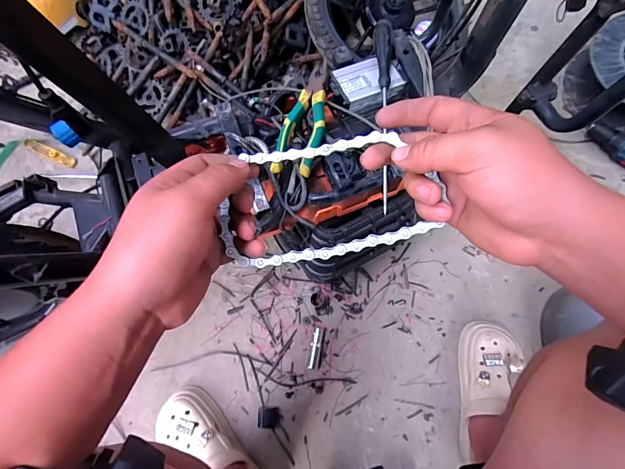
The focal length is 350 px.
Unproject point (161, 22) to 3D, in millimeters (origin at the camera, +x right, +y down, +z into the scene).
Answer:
(-382, -535, 889)

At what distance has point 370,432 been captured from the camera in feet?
2.277

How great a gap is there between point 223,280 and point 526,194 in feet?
2.283

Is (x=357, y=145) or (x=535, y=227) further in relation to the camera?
(x=357, y=145)

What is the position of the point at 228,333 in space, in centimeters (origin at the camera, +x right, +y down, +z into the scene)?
(-17.9, 21.1, 76.0)

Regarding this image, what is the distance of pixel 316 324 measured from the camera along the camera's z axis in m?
0.751

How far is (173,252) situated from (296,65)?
2.781ft

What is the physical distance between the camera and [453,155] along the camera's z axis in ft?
0.669

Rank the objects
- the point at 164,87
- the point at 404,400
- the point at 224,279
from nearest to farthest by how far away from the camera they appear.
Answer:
the point at 404,400 → the point at 224,279 → the point at 164,87

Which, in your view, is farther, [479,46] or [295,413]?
[295,413]

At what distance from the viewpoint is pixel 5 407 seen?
18.3cm

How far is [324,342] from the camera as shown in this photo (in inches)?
29.19

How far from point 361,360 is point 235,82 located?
73.1 centimetres

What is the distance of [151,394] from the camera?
735mm

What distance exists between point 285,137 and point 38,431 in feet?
1.333

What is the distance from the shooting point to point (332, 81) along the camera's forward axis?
546mm

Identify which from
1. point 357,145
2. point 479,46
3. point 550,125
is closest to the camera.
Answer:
point 357,145

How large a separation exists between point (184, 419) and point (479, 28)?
0.788 metres

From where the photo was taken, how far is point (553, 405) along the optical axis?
0.957ft

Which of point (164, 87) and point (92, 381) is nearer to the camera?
point (92, 381)

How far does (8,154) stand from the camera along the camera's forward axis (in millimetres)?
925

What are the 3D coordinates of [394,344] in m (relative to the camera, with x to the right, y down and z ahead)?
(0.172, 0.231, 0.738)

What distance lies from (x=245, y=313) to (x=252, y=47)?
2.100 feet
